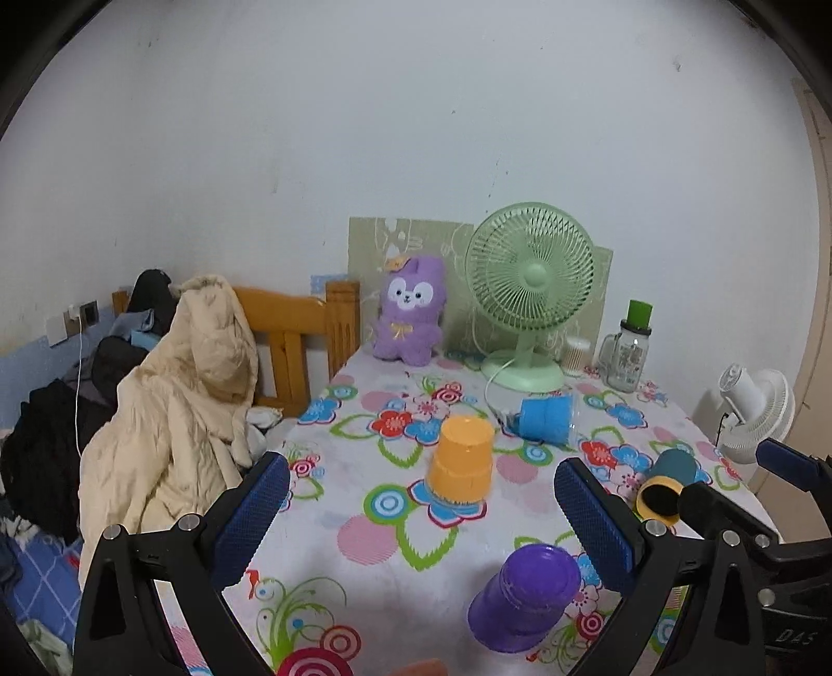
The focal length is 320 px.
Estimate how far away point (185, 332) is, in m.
0.54
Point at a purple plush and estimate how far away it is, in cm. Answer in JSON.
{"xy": [414, 294], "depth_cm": 61.4}
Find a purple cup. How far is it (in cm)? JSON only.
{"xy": [527, 597], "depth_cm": 14.1}
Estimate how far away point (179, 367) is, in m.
0.55
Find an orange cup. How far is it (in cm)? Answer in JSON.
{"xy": [457, 477], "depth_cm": 29.3}
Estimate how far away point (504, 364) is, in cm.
60.2
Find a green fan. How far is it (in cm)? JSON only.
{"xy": [530, 259], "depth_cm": 43.9}
